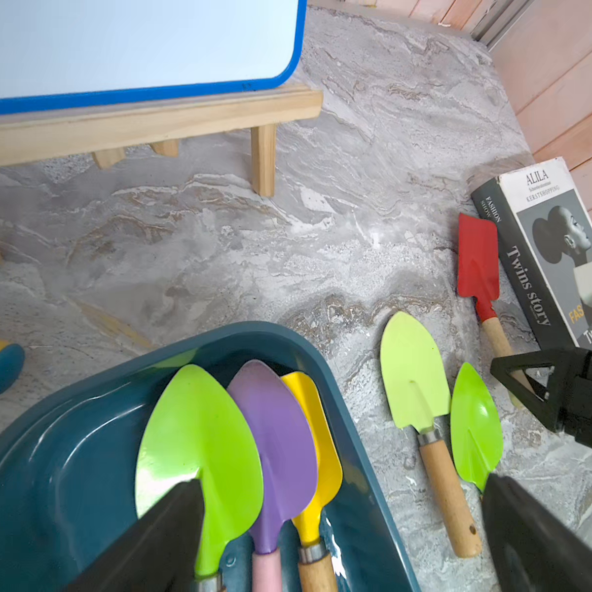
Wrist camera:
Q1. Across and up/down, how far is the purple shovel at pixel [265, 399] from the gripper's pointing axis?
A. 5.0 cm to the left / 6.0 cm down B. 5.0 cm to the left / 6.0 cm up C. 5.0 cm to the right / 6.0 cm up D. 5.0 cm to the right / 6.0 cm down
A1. A

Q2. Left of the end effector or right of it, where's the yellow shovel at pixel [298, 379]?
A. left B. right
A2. A

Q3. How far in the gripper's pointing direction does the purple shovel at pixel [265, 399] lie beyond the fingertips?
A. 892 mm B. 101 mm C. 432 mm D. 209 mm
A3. B

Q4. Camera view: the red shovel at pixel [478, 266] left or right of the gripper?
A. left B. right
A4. B

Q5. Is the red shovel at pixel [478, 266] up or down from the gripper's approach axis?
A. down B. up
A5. A

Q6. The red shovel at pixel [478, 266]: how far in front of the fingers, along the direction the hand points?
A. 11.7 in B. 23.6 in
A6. A

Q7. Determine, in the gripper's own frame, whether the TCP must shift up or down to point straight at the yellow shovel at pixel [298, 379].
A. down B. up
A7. A

